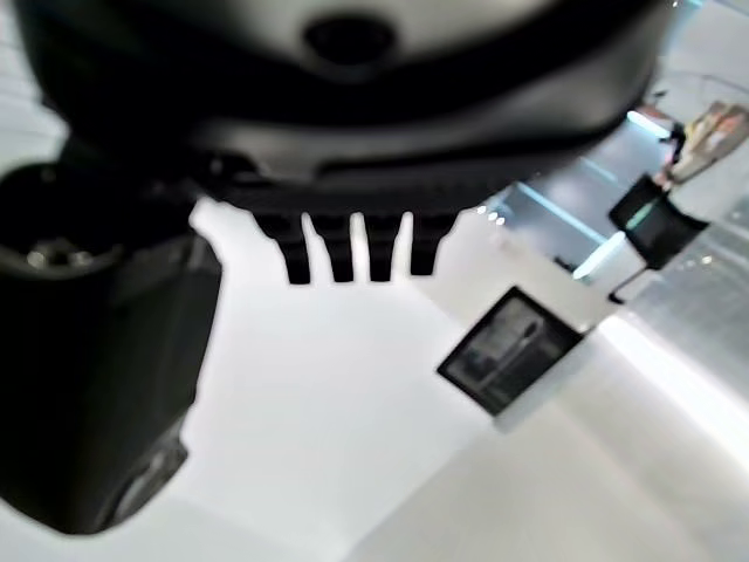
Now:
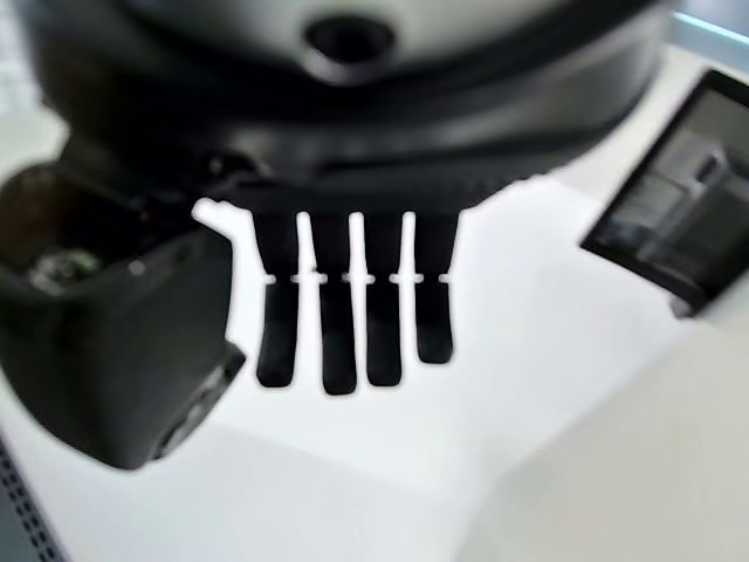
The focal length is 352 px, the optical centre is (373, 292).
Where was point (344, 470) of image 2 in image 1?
[243, 532]
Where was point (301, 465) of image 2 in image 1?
[209, 524]
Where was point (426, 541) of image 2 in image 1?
out of view
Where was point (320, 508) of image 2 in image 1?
out of view
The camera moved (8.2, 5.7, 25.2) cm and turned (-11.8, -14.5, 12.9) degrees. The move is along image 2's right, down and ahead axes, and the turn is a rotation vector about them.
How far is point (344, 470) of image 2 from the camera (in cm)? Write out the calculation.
Same point in image 1: (243, 532)
Lens distortion: small
Without the rotation = (243, 532) rotated by (11.8, 14.5, -12.9) degrees = (386, 441)
Parallax in x = 386 - 344 = 42 px
Pixels from centre = 386 - 373 = 13 px
Depth = (focal length × move right - pixels from centre × move ahead) / parallax = (352 × 8.2 - 13 × 25.2) / 42 = (2886.4 - 327.6) / 42 = 2558.8 / 42 = 60.9 cm
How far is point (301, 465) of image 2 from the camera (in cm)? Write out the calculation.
Same point in image 1: (209, 524)
Lens distortion: small
Without the rotation = (209, 524) rotated by (11.8, 14.5, -12.9) degrees = (357, 437)
Parallax in x = 357 - 301 = 56 px
Pixels from centre = 357 - 373 = -16 px
Depth = (focal length × move right - pixels from centre × move ahead) / parallax = (352 × 8.2 - (-16) × 25.2) / 56 = (2886.4 - (-403.2)) / 56 = 3289.6 / 56 = 58.7 cm
